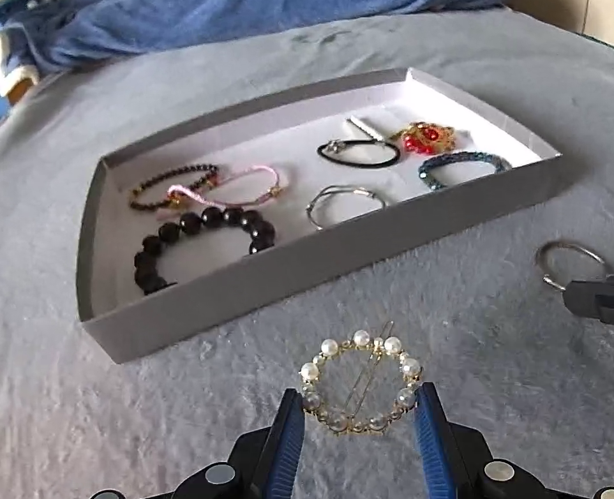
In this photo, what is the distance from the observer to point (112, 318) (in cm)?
15.9

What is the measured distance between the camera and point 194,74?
54.7 cm

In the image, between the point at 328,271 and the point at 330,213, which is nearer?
the point at 328,271

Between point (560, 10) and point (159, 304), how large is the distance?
179.7cm

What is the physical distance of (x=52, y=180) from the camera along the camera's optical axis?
1.193 feet

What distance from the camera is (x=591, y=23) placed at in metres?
1.043

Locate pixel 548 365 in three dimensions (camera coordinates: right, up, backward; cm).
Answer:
(10.7, -5.0, -14.6)

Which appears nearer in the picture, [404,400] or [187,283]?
[404,400]

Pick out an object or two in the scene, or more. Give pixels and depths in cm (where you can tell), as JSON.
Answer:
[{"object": "bangle", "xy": [570, 265]}, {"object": "pearl ring hair clip", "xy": [360, 385]}, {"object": "grey tray", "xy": [336, 258], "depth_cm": 19.1}]

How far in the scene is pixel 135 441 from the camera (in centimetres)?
14.9

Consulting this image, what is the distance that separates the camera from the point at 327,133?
12.63 inches

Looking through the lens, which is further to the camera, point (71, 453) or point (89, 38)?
point (89, 38)

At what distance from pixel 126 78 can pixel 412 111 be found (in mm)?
566

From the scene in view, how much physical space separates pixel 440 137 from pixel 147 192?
232 mm

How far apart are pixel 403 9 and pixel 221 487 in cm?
102.9

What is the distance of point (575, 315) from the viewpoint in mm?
163

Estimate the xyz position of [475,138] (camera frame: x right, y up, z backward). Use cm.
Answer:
(13.3, 9.4, -28.9)

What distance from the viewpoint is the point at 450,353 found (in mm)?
161
